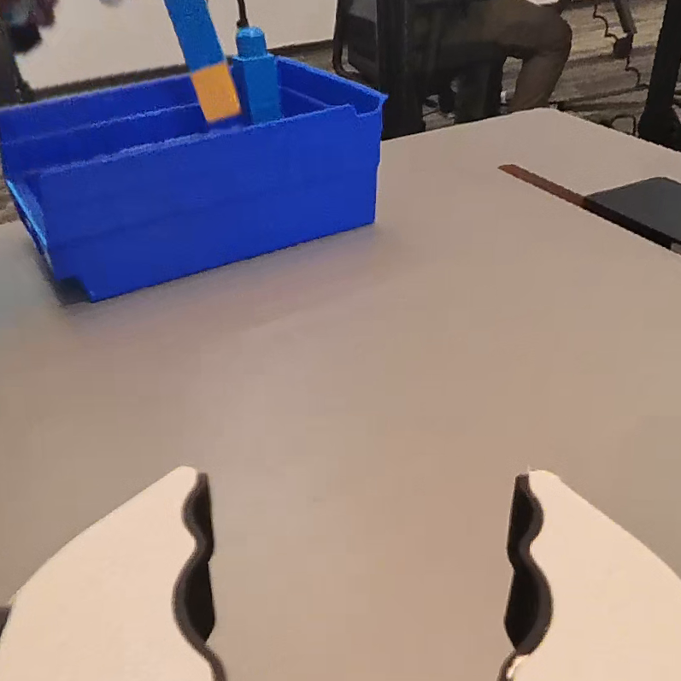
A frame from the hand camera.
[INFO] the grey table seen at (433, 415) distance from the open blue plastic bin seen at (198, 189): 11.0 inches.
[INFO] point (228, 56) distance from point (347, 73): 104.6 inches.
[INFO] point (30, 186) distance from point (554, 450): 21.8 inches.
[INFO] point (92, 567) distance from point (15, 238): 27.4 inches.
[INFO] depth to the grey table seen at (433, 415): 16.5 inches.
[INFO] point (347, 73) depth value: 116.2 inches.
[INFO] the open blue plastic bin seen at (198, 189) camera depth: 23.0 inches.
[INFO] camera depth of point (228, 56): 210.7 inches.
